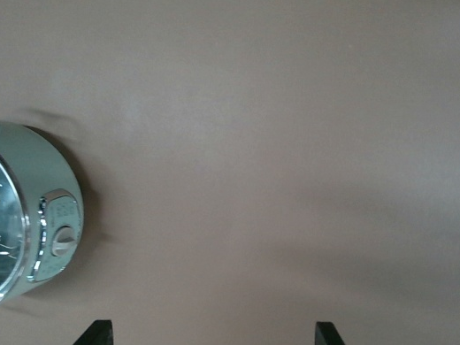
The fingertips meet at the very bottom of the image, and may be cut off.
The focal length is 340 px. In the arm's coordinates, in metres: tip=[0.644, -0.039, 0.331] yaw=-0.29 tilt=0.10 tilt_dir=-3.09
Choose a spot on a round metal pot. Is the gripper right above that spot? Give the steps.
Round metal pot: at (3, 225)
Going straight down, the gripper lands at: (249, 225)
Gap right in the picture ≈ -0.335 m
Gap up in the picture ≈ 0.012 m
Picture right, in the arm's axes = (cos(yaw), sin(yaw)) = (cos(-0.29), sin(-0.29)) = (0.958, -0.286)
Picture up, in the arm's axes = (-sin(yaw), cos(yaw)) = (0.286, 0.958)
Move = gap right × picture right + gap up × picture up = -0.335 × (0.958, -0.286) + 0.012 × (0.286, 0.958) = (-0.317, 0.107) m
New position = tip + move = (0.644, -0.039) + (-0.317, 0.107) = (0.327, 0.068) m
Distance to move = √((-0.317)² + 0.107²) = 0.335 m
Lined up (within 0.02 m)? 0.335 ≥ 0.02, so no
